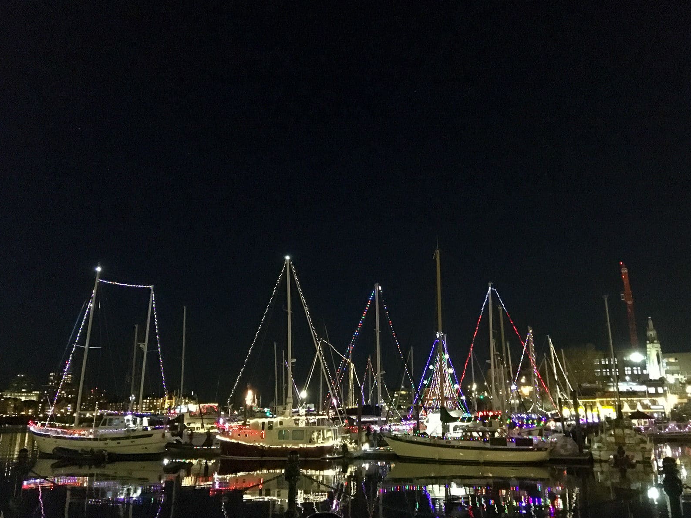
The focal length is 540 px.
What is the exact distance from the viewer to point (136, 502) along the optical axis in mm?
18671

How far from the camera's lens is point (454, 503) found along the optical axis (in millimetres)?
18357

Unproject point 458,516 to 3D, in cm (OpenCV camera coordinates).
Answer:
(339, 772, 1612)

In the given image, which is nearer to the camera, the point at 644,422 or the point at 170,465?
the point at 170,465

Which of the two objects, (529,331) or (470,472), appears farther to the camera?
(529,331)

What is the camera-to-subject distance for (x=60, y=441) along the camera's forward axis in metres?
38.3

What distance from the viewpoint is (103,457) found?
36.0 meters

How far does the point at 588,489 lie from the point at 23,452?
32.5 metres

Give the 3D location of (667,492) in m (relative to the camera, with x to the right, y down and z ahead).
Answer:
(7.49, 5.45, 12.53)

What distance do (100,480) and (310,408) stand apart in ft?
149

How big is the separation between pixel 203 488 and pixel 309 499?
204 inches

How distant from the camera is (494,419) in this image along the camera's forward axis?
3739cm

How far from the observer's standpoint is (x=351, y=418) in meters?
52.8

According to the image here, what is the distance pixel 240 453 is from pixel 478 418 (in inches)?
796

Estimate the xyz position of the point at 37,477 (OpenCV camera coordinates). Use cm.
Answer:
(-1475, 1049, 2572)

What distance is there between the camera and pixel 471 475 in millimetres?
26853

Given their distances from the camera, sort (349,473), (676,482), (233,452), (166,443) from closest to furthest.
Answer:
(676,482) → (349,473) → (233,452) → (166,443)

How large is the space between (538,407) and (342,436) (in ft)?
106

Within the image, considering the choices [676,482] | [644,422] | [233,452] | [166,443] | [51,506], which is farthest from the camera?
[644,422]

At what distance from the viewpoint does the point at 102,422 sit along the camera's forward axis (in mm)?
41910

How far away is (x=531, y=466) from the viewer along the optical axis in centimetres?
3117

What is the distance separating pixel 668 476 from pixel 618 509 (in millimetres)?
5779

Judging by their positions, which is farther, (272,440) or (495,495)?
(272,440)
